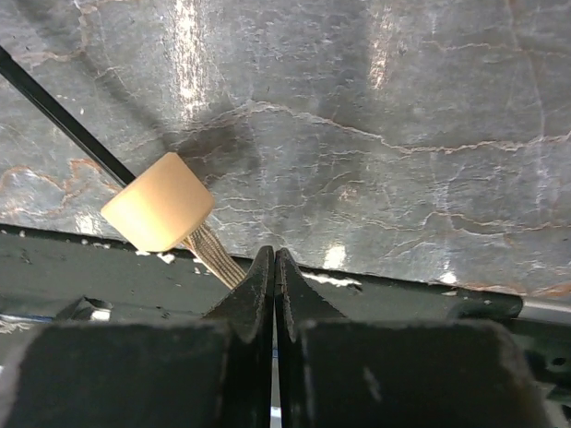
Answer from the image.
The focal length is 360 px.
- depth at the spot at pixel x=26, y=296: 20.0 cm
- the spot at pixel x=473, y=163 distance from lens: 13.7 cm
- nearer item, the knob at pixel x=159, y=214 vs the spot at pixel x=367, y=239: the knob at pixel x=159, y=214
